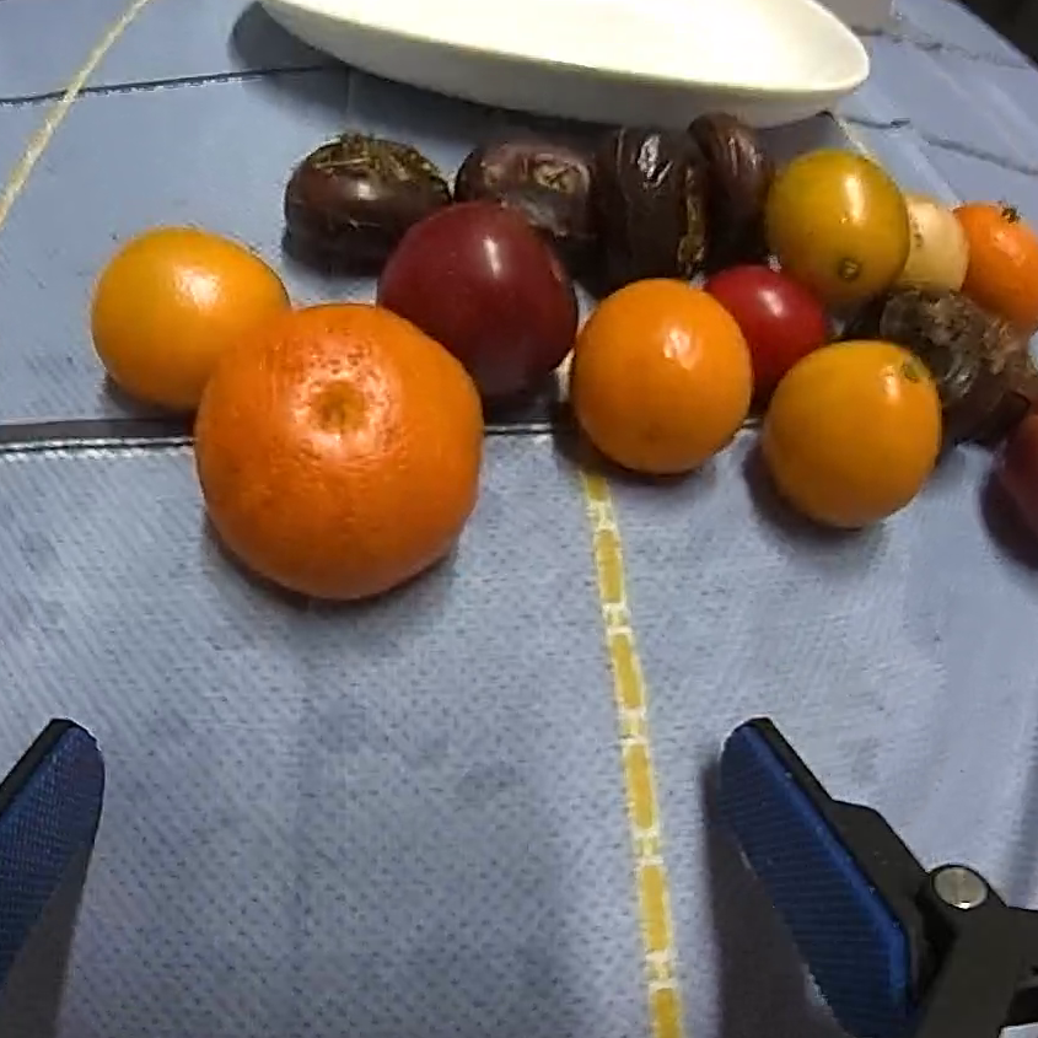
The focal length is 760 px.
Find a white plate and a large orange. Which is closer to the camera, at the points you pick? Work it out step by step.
White plate: pixel (511, 5), depth: about 27.3 cm
Large orange: pixel (340, 421), depth: about 10.5 cm
Comparison: 10.5 < 27.3
Closer: large orange
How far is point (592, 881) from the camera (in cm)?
10.5
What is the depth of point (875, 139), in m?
0.25
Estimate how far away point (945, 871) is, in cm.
6.3
